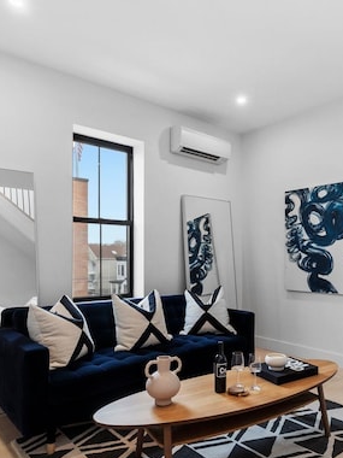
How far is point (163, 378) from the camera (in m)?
2.00
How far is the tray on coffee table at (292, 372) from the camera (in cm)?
241.4
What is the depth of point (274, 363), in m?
2.46
